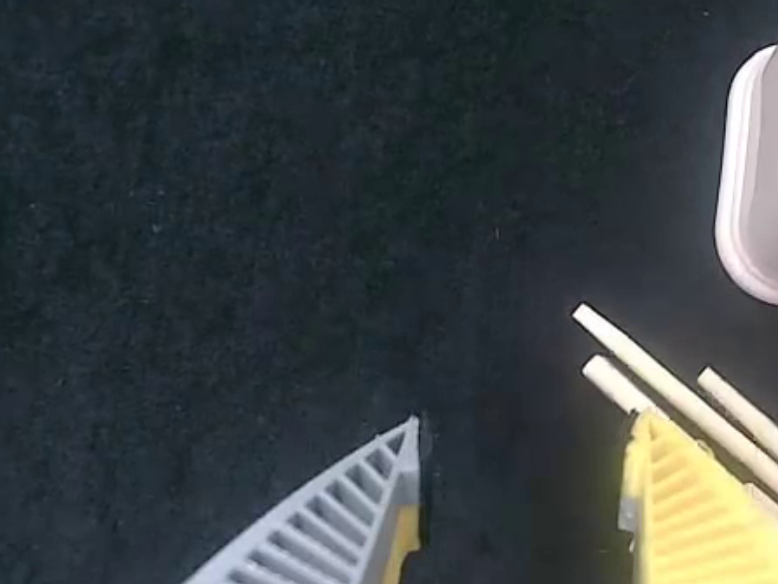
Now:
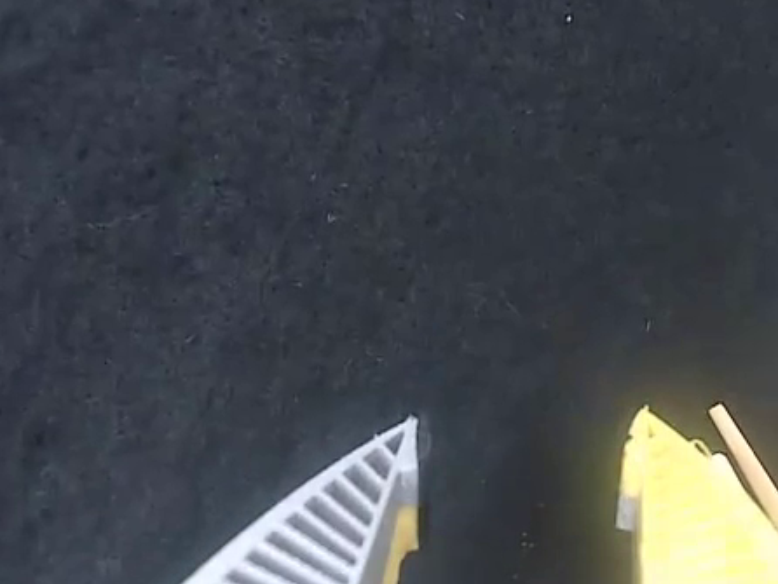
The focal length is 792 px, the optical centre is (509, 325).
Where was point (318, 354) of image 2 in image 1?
[185, 357]
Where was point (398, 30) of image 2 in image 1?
[171, 21]
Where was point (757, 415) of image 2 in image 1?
[629, 285]
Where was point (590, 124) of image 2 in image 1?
[388, 52]
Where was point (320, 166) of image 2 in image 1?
[133, 179]
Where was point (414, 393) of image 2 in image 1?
[287, 365]
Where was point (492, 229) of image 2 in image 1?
[319, 186]
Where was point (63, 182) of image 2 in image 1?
out of view
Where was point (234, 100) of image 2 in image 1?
[33, 142]
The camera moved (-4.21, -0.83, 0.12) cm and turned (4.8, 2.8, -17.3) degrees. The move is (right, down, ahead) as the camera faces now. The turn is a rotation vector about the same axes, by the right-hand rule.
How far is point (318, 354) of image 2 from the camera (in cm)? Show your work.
Same point in image 1: (185, 357)
Lens distortion: small
With the camera's turn undone = (185, 357) rotated by (-4.8, -2.8, 17.3) degrees = (134, 318)
Parallax in x = 134 - 318 = -184 px
Pixels from centre = 134 - 509 = -375 px
Depth = (focal length · move right - pixels from centre · move ahead) / parallax = (792 · (-4.21) - (-375) · 0.12) / (-184) = (-3334.32 - (-45)) / (-184) = -3289.32 / (-184) = 17.9 cm
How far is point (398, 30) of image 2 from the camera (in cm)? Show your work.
Same point in image 1: (171, 21)
Lens distortion: small
With the camera's turn undone = (171, 21) rotated by (-4.8, -2.8, 17.3) degrees = (232, -1)
Parallax in x = 232 - 398 = -166 px
Pixels from centre = 232 - 509 = -277 px
Depth = (focal length · move right - pixels from centre · move ahead) / parallax = (792 · (-4.21) - (-277) · 0.12) / (-166) = (-3334.32 - (-33.24)) / (-166) = -3301.08 / (-166) = 19.9 cm
